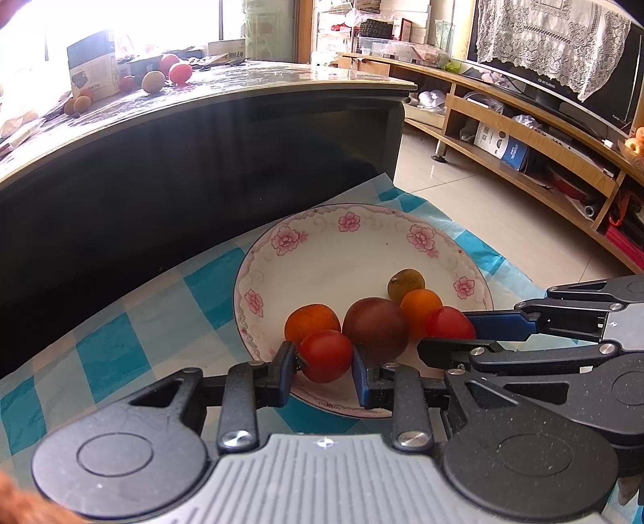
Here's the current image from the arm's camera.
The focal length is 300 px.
farther of the spot at pixel (313, 38) and the spot at pixel (124, 324)	The spot at pixel (313, 38).
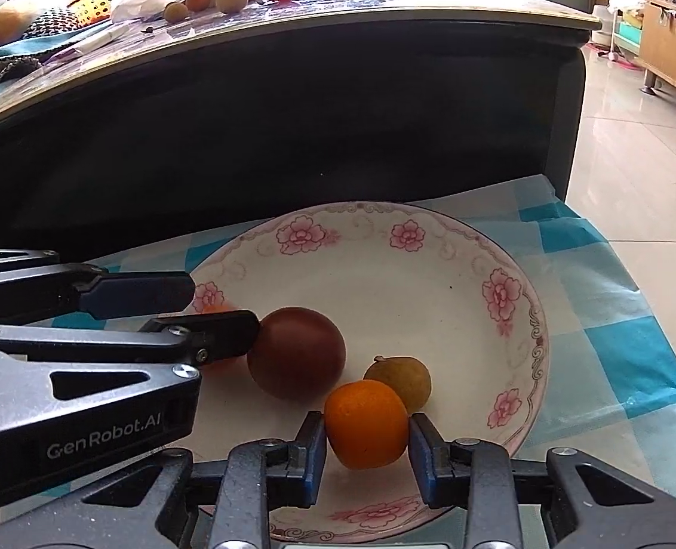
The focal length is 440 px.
farther of the spot at pixel (191, 384) and the spot at pixel (655, 349)	The spot at pixel (655, 349).
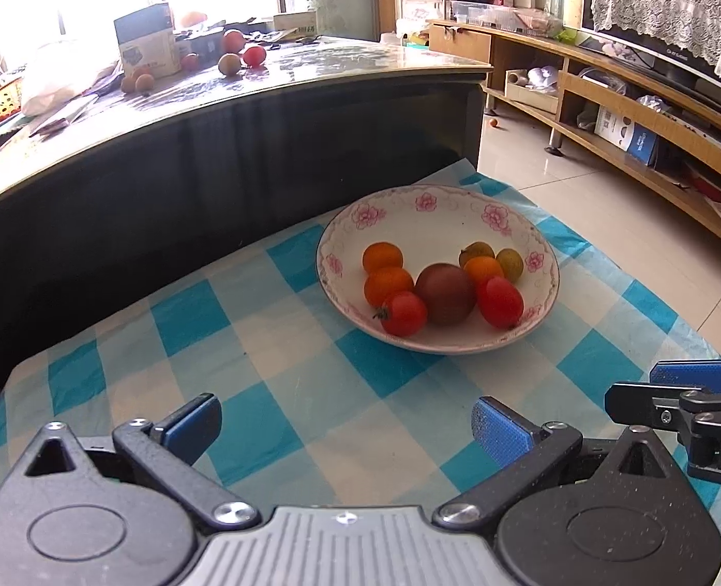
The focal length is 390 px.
farther of the spot at pixel (220, 332) and the spot at pixel (549, 413)	The spot at pixel (220, 332).
